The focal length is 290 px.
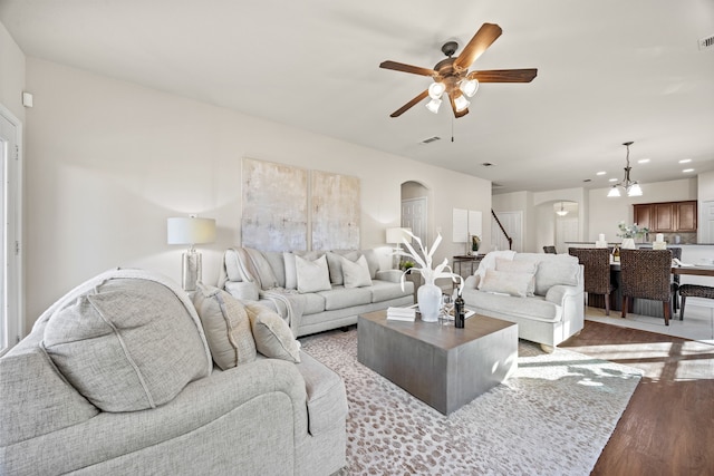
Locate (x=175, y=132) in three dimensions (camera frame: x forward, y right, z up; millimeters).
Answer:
(3307, -2087, 1220)

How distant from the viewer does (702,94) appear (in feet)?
10.0

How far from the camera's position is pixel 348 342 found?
312 centimetres

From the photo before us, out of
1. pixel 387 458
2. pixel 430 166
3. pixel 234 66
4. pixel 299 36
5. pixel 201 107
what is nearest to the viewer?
pixel 387 458

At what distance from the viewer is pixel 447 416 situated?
1858mm

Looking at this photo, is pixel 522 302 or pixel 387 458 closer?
pixel 387 458

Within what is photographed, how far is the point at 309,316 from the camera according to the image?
314 cm

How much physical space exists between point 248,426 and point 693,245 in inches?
376

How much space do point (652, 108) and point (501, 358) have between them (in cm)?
363

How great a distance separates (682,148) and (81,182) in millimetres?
8572

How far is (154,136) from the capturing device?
3174mm

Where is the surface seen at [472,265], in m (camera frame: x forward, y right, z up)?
(6.89, 2.77, -0.67)

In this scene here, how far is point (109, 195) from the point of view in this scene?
2932mm

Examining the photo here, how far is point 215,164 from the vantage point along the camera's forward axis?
11.7 feet

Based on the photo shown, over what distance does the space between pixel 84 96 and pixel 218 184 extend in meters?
1.42

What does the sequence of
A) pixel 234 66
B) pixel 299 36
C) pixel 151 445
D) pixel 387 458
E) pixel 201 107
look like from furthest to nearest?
pixel 201 107 → pixel 234 66 → pixel 299 36 → pixel 387 458 → pixel 151 445

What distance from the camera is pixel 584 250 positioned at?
4.30 metres

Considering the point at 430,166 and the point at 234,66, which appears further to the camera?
the point at 430,166

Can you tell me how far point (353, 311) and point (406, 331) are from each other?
1.38 meters

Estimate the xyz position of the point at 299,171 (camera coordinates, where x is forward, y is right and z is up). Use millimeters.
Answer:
(4223, -845, 984)

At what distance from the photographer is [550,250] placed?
6617mm

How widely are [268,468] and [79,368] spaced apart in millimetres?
724

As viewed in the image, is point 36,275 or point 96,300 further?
point 36,275
